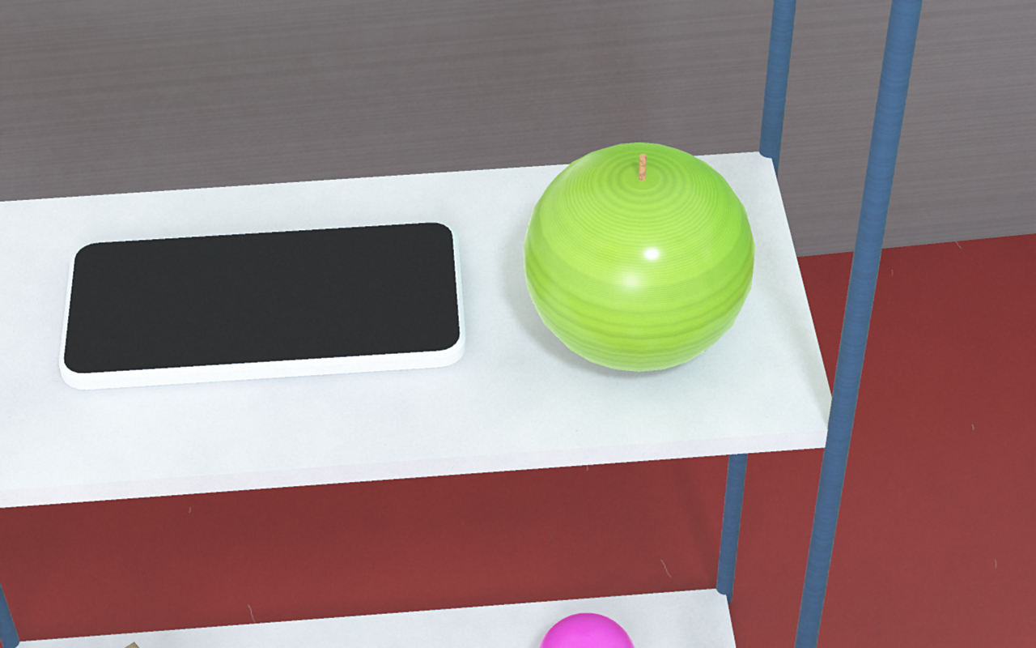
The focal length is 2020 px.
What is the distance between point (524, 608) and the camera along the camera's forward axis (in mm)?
1046

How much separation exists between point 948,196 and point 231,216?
0.550 m

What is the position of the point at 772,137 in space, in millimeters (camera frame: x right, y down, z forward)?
(103, -76, 821)

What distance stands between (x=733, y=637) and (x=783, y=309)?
0.310 meters

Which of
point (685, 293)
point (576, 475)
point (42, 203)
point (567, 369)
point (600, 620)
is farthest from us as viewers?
point (576, 475)

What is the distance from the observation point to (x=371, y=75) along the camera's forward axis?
109.0cm

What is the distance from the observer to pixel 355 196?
0.816 metres

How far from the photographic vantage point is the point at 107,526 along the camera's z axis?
43.23 inches

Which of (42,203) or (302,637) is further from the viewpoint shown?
(302,637)

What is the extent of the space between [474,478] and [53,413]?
0.410 m

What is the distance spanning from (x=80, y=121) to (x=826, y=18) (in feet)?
1.339

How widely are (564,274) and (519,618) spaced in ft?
1.237

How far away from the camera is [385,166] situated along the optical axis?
1139mm

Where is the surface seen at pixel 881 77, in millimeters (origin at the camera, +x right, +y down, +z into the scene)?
(109, -74, 608)

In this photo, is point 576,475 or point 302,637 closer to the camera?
point 302,637

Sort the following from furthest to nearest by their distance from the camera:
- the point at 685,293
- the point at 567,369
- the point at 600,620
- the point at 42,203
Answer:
1. the point at 600,620
2. the point at 42,203
3. the point at 567,369
4. the point at 685,293

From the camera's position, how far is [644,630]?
103.5 cm

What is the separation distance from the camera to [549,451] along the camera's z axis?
724 millimetres

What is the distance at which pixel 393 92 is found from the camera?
110.1cm

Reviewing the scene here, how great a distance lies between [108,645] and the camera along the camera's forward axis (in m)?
1.034

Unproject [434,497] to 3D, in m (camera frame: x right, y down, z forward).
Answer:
(-0.046, 0.095, 1.109)

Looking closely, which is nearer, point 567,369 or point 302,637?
point 567,369

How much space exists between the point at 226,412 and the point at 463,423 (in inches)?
3.42
